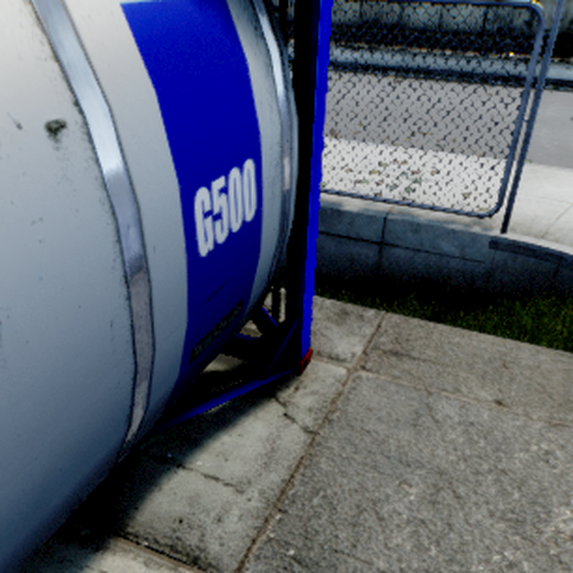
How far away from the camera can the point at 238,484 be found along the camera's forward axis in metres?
3.33

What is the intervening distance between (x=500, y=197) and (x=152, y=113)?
5.15 m

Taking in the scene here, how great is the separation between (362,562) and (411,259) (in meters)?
4.67

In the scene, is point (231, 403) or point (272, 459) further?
point (231, 403)

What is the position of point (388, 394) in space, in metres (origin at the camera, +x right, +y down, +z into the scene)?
(0.70, 0.76, 4.13)

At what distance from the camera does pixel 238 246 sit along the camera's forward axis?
2.94 m

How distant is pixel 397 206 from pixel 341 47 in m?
13.5

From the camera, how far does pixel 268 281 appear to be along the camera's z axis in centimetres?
363

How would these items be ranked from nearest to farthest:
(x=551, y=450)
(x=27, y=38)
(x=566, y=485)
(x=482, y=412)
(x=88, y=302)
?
(x=27, y=38) < (x=88, y=302) < (x=566, y=485) < (x=551, y=450) < (x=482, y=412)

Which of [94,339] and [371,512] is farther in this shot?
[371,512]

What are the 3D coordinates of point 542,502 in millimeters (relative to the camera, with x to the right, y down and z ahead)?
(1428, 1222, 3299)

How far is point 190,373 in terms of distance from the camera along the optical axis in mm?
3010

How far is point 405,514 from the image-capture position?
3188 millimetres

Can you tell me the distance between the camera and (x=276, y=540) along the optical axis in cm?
300

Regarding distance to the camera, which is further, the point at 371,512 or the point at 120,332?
the point at 371,512

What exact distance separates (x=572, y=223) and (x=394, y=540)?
519cm

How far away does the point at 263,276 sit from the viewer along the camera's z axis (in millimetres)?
3462

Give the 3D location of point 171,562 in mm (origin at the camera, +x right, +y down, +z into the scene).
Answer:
(-578, 1388, 2848)

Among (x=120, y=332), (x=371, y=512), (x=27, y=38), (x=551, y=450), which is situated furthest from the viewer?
(x=551, y=450)

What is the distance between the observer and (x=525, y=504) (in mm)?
3283

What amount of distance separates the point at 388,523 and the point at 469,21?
709 inches

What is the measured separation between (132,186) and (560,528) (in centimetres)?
279

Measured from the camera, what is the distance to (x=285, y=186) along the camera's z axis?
3346 millimetres
